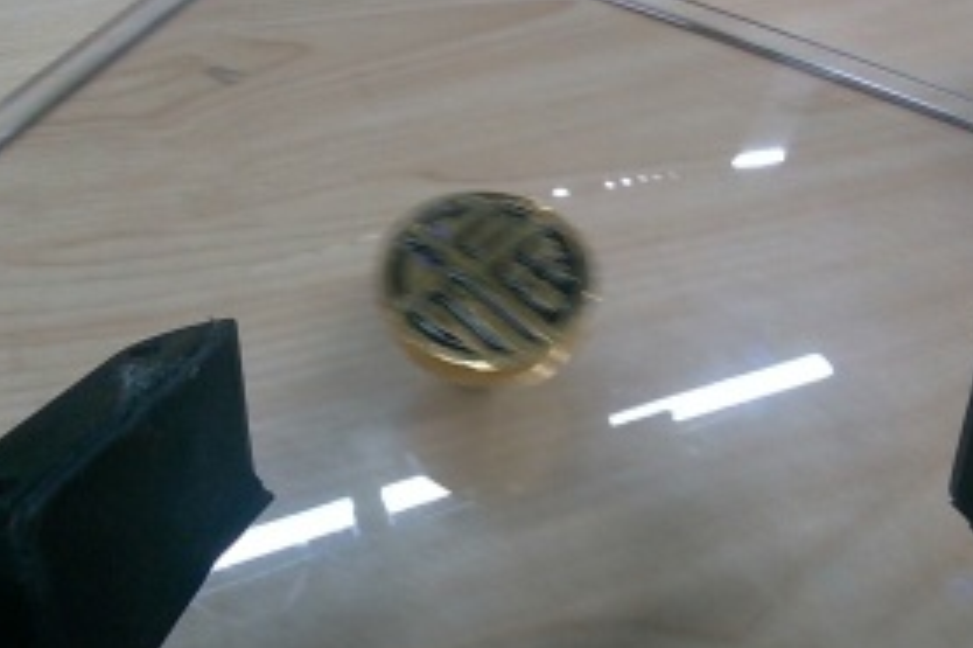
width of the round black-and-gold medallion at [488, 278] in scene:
3.0 centimeters
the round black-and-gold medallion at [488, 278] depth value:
11.3 centimeters
